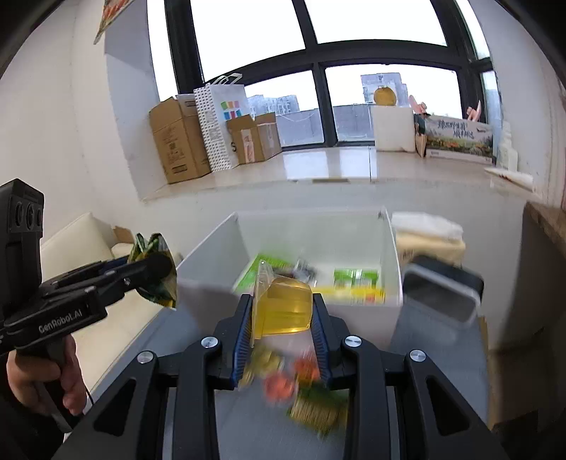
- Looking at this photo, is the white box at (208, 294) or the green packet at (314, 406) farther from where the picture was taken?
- The white box.
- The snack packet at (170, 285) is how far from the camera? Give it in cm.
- 15.1 cm.
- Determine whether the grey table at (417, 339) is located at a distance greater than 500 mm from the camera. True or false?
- False.
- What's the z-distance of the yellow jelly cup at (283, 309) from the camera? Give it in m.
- 0.103 m.
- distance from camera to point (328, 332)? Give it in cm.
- 8.4 cm.
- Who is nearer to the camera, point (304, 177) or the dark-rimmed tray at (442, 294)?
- The dark-rimmed tray at (442, 294).
